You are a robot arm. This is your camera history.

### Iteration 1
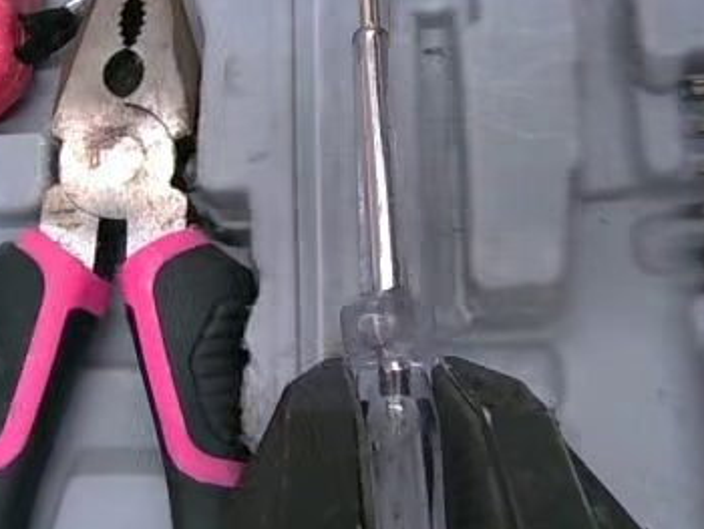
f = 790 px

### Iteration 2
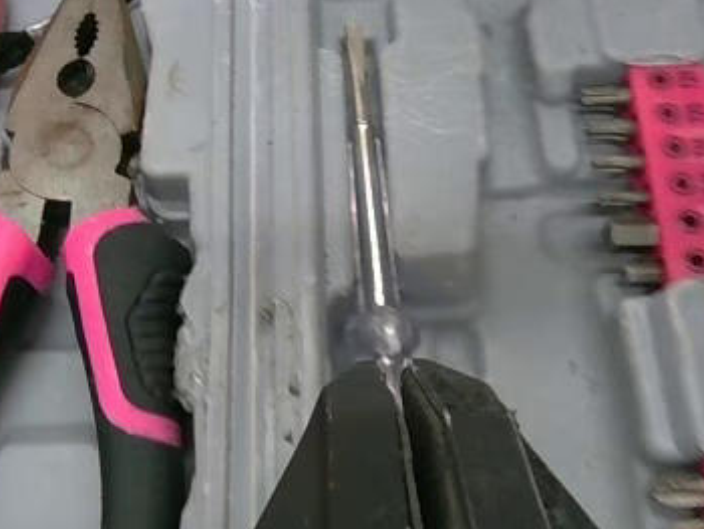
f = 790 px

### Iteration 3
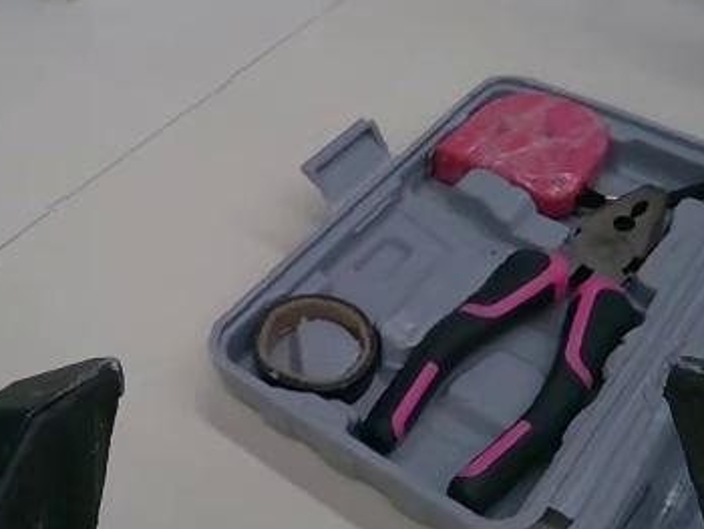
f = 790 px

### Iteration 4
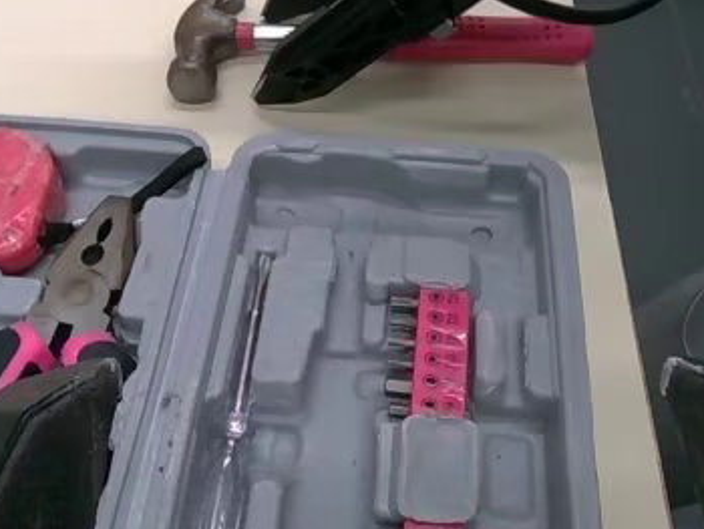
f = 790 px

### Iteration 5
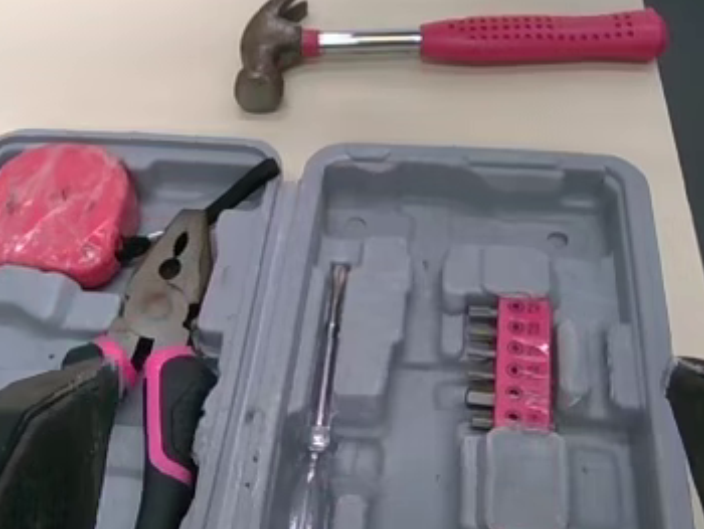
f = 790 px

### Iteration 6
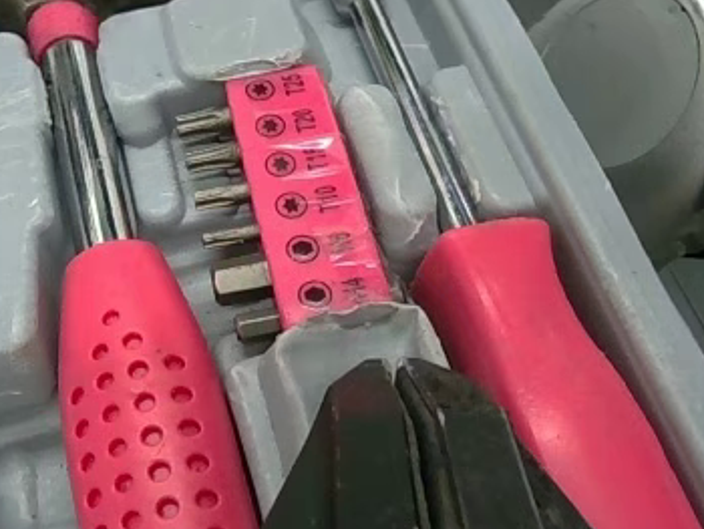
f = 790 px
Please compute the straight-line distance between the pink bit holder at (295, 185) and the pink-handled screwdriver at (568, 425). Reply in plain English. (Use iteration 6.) Around 50 mm.
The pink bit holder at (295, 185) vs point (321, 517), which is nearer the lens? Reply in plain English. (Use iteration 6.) Point (321, 517) is closest.
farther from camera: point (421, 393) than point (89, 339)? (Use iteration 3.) No.
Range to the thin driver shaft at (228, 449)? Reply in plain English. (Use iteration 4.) 219 mm.
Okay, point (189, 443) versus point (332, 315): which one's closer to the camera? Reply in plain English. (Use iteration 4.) Closer: point (189, 443)
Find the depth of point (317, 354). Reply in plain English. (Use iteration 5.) Roughly 241 mm from the viewpoint.
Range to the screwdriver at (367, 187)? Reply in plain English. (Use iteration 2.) Approximately 145 mm.
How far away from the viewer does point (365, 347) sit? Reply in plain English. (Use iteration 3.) Around 259 mm.
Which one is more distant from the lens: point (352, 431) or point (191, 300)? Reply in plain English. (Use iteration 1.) Point (191, 300).
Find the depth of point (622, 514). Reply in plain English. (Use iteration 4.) About 223 mm from the camera.
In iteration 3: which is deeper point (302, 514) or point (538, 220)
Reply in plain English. Point (538, 220) is farther.
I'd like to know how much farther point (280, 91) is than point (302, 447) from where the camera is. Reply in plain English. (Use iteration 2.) Approximately 74 mm.
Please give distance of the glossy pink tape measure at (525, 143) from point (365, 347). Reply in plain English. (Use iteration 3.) Just about 117 mm.
